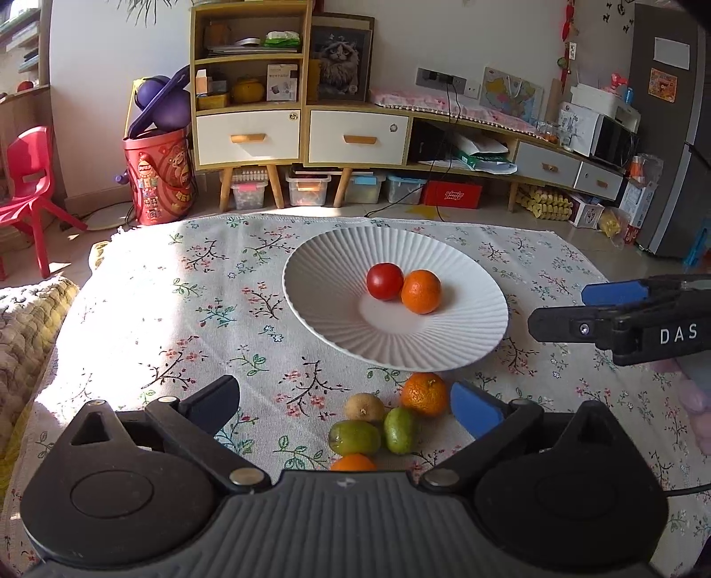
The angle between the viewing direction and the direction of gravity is 53 deg.
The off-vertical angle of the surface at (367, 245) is 63 deg.
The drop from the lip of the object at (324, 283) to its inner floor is 36 millimetres.
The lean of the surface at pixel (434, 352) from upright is 62 deg.
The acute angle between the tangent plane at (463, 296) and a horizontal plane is 27 deg.
